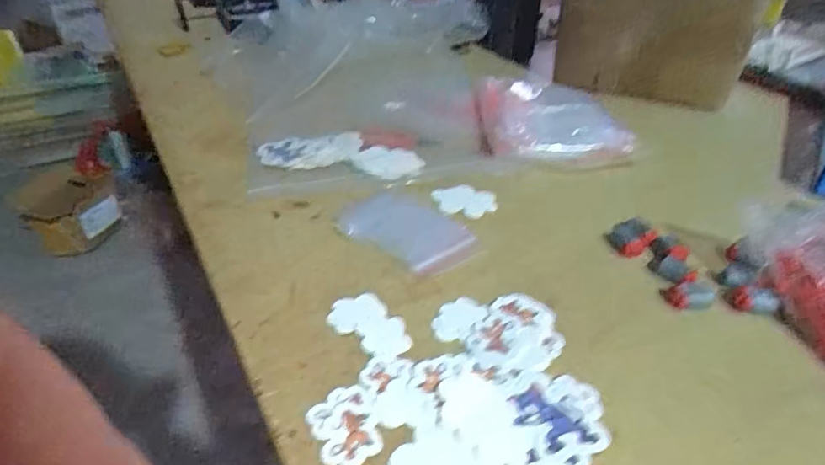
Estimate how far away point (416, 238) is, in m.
0.48
